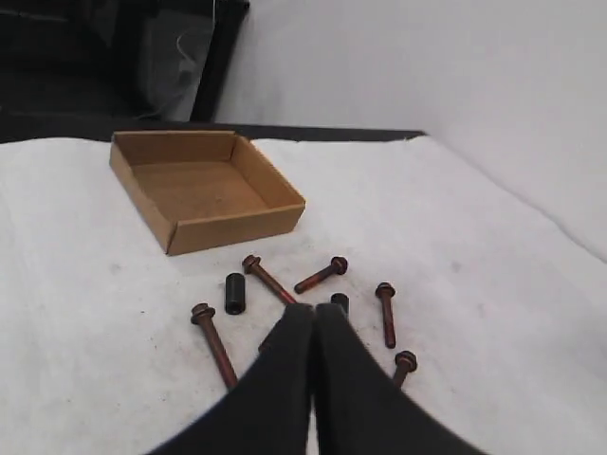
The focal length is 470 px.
The distance between the lens and point 335,192 is 25.1 inches.
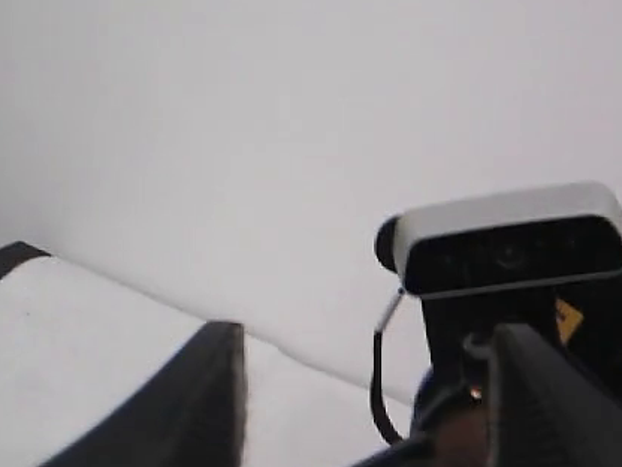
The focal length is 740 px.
The distance between the lens and point 379,93 is 25.9 inches.
